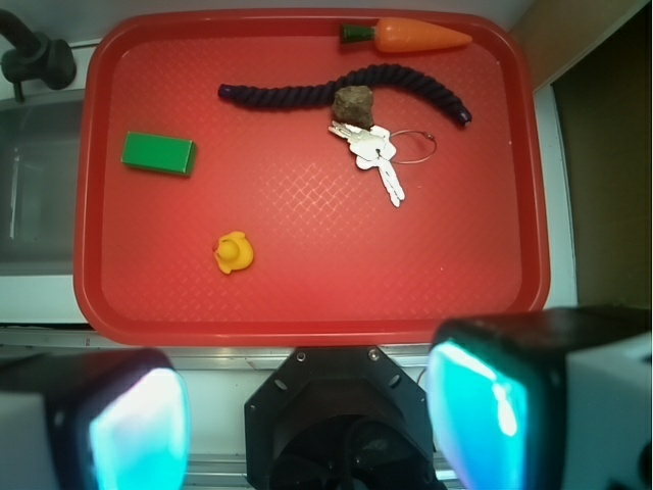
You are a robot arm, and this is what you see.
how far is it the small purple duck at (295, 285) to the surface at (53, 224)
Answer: I don't see a small purple duck.
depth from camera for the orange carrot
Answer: Maybe 29.2 cm.
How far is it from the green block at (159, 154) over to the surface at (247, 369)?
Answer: It comes to 19.4 cm.
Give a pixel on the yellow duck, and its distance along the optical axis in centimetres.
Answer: (233, 253), 26.5 cm
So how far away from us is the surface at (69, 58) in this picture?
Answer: It's 29.0 cm away.
